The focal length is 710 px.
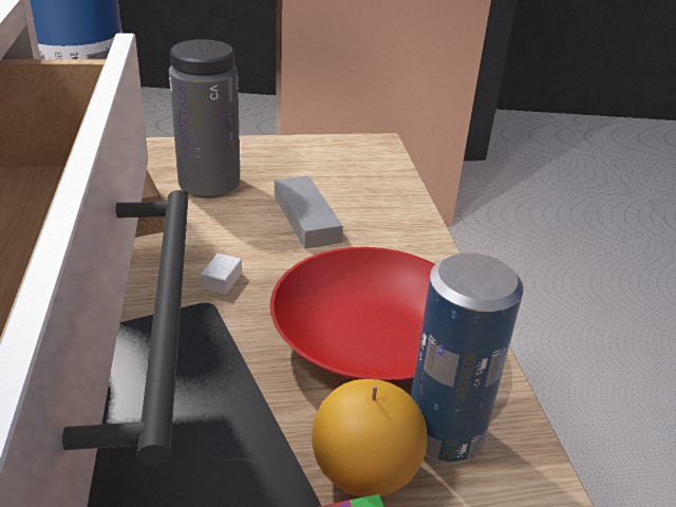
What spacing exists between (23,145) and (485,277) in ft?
1.03

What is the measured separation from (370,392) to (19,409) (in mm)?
252

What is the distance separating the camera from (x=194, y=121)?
66.4 cm

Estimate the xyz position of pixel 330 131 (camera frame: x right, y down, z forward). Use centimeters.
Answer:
(-2.1, -32.4, 188.1)

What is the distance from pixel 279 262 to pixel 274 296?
0.09 meters

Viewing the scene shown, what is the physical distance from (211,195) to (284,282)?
18.9 centimetres

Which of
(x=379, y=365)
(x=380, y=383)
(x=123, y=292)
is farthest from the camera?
(x=379, y=365)

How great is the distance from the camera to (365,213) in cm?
70.9

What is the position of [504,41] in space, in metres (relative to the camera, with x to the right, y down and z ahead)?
(0.531, -0.675, 2.257)

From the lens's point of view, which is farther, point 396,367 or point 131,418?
point 396,367

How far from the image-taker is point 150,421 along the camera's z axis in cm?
24.2

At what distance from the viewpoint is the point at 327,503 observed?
0.43 meters

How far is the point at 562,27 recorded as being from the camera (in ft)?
8.86

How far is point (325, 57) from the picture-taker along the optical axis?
69.43 inches

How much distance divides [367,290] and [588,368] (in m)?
1.21

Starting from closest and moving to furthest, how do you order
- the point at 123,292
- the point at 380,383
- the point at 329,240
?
the point at 123,292
the point at 380,383
the point at 329,240

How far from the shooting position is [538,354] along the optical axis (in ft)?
5.50

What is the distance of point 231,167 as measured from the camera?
706mm

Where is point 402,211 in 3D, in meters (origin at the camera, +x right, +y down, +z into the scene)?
(0.066, -0.042, 0.717)

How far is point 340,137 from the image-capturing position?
33.51 inches

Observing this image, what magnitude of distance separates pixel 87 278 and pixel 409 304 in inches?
13.42

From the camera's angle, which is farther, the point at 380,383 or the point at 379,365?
the point at 379,365

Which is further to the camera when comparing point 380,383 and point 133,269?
point 133,269
